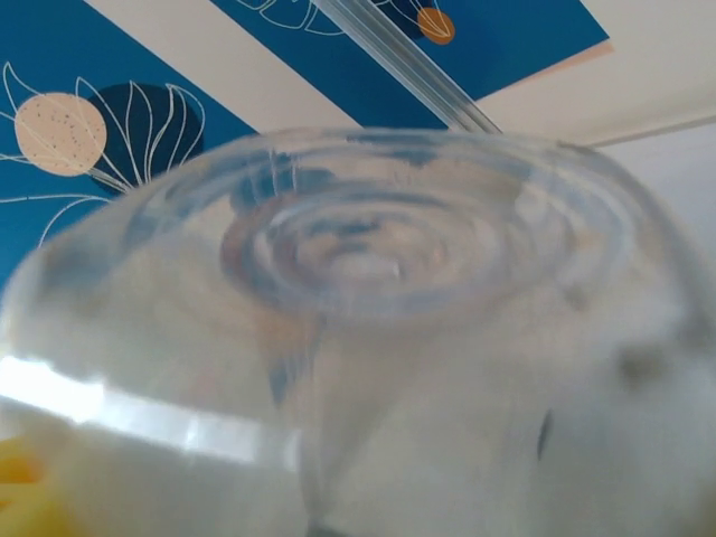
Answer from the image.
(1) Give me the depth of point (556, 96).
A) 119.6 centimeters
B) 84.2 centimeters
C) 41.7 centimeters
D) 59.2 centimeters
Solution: D
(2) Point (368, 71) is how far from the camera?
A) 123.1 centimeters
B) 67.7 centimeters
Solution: B
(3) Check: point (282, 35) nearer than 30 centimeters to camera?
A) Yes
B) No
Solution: B
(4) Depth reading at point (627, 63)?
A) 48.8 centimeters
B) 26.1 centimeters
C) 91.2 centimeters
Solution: A
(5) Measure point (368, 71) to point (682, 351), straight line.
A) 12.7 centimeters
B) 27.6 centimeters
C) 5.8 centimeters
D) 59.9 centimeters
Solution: D
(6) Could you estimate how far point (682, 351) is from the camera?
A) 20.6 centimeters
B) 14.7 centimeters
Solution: A
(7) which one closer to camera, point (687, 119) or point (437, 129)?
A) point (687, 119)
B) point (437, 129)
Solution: A
